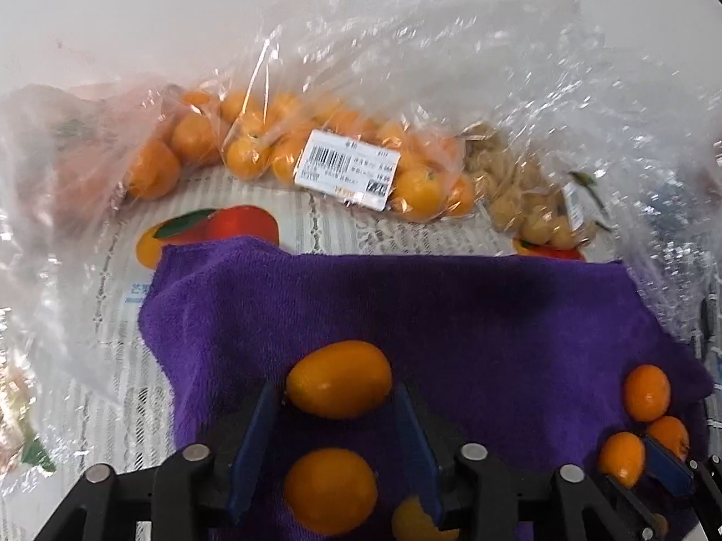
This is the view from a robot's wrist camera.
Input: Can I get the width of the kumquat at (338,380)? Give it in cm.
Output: Looks like 3.9 cm.
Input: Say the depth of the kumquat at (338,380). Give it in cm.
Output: About 11.9 cm.
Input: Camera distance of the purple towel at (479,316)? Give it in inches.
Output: About 6.8 in from the camera.
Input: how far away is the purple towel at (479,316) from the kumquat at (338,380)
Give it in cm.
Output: Somewhere around 9.5 cm.
